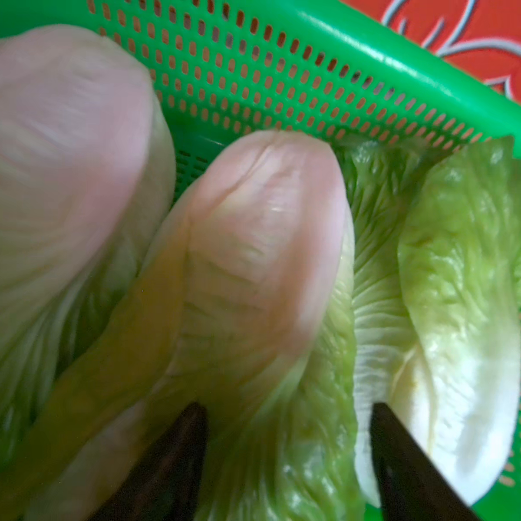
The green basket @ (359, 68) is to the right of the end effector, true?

yep

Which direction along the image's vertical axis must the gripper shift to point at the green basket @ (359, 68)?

up

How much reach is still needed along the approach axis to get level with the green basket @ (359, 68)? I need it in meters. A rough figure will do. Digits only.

0.12

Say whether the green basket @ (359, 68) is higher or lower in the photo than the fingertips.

higher

